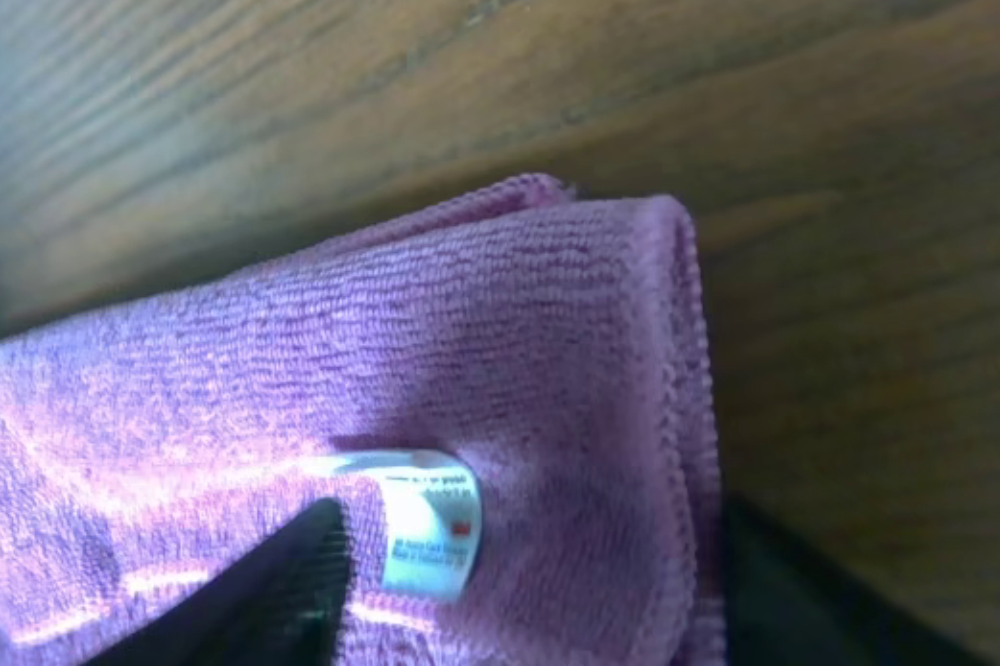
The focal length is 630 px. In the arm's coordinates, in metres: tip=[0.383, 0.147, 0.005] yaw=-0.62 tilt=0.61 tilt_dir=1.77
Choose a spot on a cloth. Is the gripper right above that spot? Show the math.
Cloth: at (480, 331)
Going straight down, the gripper lands at: (523, 546)
Gap right in the image ≈ -0.005 m
Gap up in the image ≈ 0.033 m
Image right, in the arm's axes = (cos(yaw), sin(yaw)) = (cos(-0.62), sin(-0.62)) = (0.814, -0.581)
Image up, in the arm's axes = (-sin(yaw), cos(yaw)) = (0.581, 0.814)
Move = gap right × image right + gap up × image up = -0.005 × (0.814, -0.581) + 0.033 × (0.581, 0.814) = (0.015, 0.030) m
New position = tip + move = (0.383, 0.147) + (0.015, 0.030) = (0.398, 0.177) m
Length of the move = √(0.015² + 0.030²) = 0.034 m
Lined up (within 0.02 m)? 0.034 ≥ 0.02, so no
